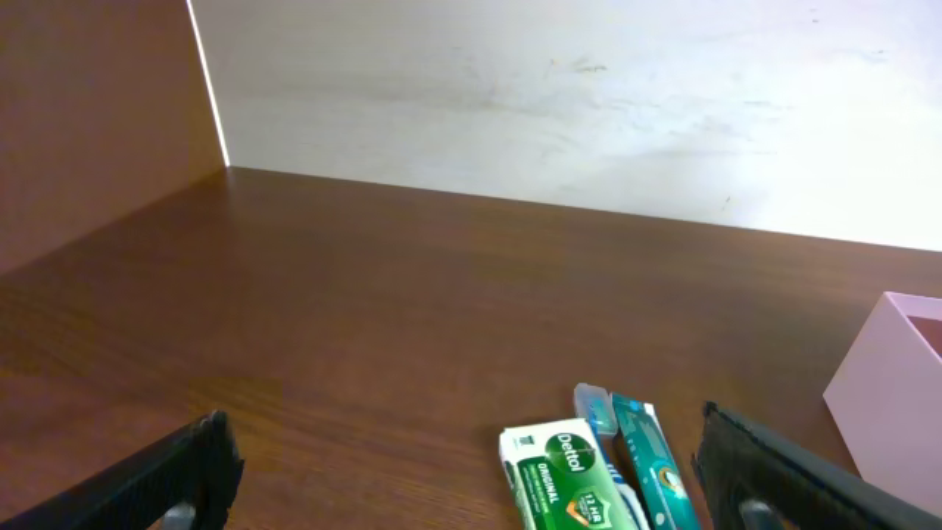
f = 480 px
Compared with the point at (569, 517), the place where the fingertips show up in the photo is higher.
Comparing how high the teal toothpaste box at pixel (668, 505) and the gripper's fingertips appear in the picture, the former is lower.
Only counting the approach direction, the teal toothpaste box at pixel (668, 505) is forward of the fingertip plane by 4 inches.
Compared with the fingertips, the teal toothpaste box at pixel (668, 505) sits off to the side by 4 inches right.
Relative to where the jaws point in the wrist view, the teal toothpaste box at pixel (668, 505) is 6 inches down.
